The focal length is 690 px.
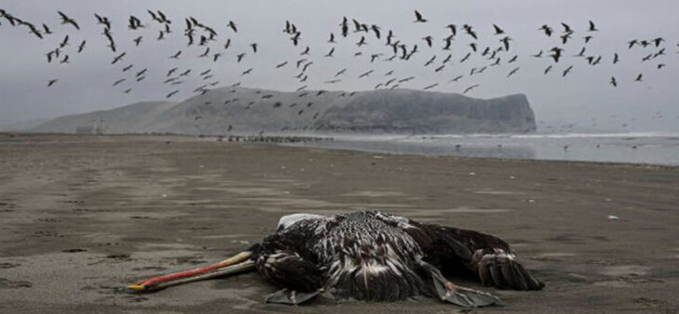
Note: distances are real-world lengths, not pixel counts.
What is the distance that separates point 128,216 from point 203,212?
1.22 m

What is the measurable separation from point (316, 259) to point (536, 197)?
937 cm

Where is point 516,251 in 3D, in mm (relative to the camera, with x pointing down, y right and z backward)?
(1075, 2018, -7811)

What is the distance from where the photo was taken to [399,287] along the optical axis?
5.40 m

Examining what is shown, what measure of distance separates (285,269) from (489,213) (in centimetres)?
653

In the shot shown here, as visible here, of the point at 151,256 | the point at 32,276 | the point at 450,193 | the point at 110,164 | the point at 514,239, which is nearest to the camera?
the point at 32,276

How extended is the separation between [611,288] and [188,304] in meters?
3.53

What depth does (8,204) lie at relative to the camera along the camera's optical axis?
1194 cm

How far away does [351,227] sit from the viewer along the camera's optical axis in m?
5.97

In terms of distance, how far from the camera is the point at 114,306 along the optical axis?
5.10 meters

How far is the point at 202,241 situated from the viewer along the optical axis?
27.5 feet

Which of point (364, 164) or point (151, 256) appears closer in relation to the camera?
point (151, 256)

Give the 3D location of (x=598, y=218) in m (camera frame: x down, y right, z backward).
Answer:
(0.97, 4.13, -10.90)

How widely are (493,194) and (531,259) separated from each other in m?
7.60

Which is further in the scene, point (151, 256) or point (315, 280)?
point (151, 256)

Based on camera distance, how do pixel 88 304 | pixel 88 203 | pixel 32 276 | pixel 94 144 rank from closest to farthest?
1. pixel 88 304
2. pixel 32 276
3. pixel 88 203
4. pixel 94 144

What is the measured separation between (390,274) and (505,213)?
640 cm

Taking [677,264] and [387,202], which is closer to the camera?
[677,264]

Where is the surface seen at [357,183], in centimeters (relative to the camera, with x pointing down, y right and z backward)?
(70, 47, -1786)

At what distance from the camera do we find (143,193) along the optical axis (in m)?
14.6

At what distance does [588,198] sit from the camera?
14275 millimetres

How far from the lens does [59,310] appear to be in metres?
4.93

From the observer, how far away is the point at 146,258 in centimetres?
716
